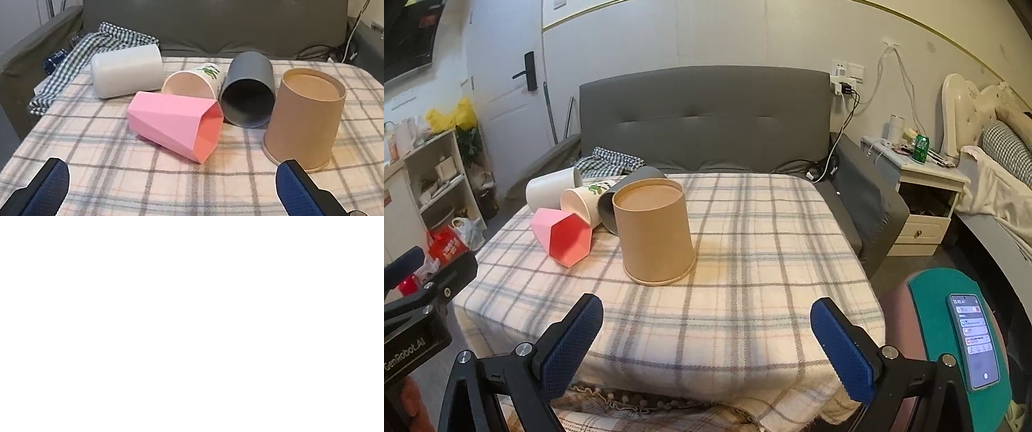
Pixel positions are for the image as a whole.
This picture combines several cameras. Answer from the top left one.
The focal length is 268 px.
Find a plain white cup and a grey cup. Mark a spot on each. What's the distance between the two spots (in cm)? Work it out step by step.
Plain white cup: pixel (127, 70), depth ≈ 37.0 cm
Grey cup: pixel (247, 94), depth ≈ 36.5 cm
Gap across the image ≈ 17.0 cm
Depth gap = 37.0 − 36.5 = 0.5 cm
Straight-line distance = √(gap across the image² + depth gap²) = √(17.0² + 0.5²) = 17.0 cm
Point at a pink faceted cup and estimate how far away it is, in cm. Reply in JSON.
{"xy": [175, 126], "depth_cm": 26.2}
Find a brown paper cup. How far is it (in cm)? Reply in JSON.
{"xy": [306, 120], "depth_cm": 23.1}
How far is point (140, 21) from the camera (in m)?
1.083
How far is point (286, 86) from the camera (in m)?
0.243
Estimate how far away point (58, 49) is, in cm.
101.6
